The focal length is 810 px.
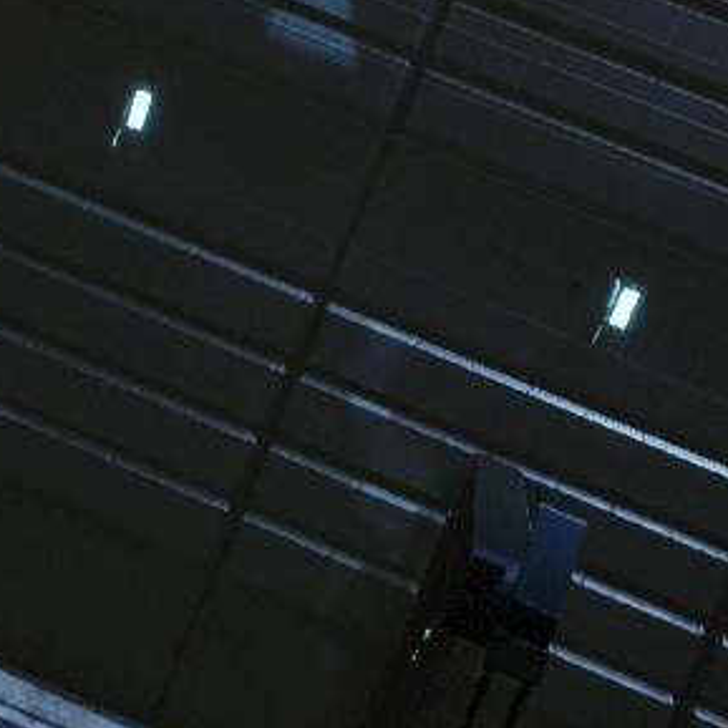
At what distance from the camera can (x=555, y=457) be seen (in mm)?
9882

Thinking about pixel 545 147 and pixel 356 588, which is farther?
pixel 356 588

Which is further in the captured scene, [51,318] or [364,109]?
[51,318]

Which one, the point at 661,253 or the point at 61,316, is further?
the point at 61,316

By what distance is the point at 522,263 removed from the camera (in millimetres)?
9882

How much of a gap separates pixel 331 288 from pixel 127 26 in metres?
4.28

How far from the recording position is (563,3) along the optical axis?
923cm

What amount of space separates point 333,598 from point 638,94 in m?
7.26

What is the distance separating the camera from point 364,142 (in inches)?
394

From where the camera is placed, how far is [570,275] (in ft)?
32.2

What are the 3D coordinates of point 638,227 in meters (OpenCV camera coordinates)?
(3.45, -1.71, 9.61)

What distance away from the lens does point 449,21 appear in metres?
9.47

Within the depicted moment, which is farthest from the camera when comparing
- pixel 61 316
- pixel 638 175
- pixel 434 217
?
pixel 61 316

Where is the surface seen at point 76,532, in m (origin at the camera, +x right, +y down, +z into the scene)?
(-3.61, 2.08, 11.17)

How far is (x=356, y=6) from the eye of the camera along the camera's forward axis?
9.63 metres

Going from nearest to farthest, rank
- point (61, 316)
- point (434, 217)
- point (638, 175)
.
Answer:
point (638, 175), point (434, 217), point (61, 316)

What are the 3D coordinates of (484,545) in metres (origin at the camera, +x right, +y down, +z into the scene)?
(1.03, 1.44, 6.74)

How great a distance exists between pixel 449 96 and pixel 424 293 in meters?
2.47

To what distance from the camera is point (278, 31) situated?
9.81m

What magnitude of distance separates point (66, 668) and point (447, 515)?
5.32 m

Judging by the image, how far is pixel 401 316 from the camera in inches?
401

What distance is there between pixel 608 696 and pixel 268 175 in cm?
770

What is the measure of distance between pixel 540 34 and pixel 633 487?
5.68 meters
